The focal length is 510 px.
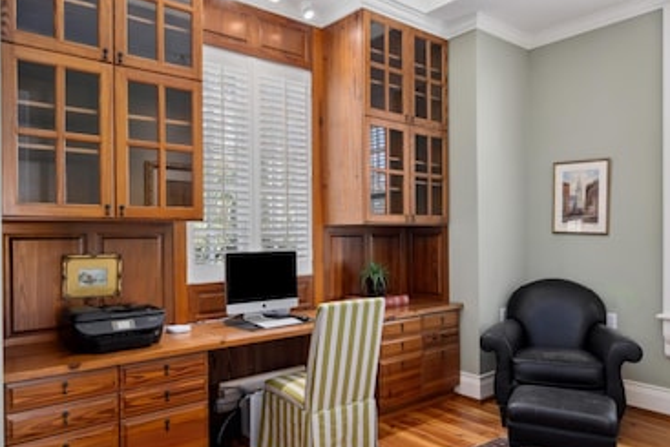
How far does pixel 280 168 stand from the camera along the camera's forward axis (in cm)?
378

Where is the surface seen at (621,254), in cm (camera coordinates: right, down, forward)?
(220, 24, 387)

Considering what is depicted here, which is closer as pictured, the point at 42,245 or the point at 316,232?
the point at 42,245

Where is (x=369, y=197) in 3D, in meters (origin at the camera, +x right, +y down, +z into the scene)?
(0.26, -0.18, 3.76)

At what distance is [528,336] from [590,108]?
1.88 meters

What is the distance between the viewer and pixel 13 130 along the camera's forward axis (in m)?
2.34

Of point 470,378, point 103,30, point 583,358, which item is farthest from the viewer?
point 470,378

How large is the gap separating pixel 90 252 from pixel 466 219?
8.99 feet

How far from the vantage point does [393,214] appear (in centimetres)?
391

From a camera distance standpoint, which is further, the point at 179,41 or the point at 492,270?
the point at 492,270

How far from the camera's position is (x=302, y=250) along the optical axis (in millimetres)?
3885

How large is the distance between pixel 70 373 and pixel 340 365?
1297mm

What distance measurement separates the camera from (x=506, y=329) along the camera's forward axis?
3694mm

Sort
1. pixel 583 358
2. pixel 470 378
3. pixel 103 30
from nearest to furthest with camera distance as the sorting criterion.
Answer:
pixel 103 30
pixel 583 358
pixel 470 378

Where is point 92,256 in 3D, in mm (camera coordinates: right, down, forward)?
(-1284, 180, 2741)

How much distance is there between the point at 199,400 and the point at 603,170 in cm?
337

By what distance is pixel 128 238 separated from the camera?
2975 mm

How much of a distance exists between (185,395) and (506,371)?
2.15 m

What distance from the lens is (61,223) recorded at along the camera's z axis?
273 cm

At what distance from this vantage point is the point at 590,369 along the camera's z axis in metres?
3.27

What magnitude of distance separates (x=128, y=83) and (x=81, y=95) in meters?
0.24

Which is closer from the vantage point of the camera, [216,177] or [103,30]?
[103,30]

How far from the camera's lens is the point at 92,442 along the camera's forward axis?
2.35 metres
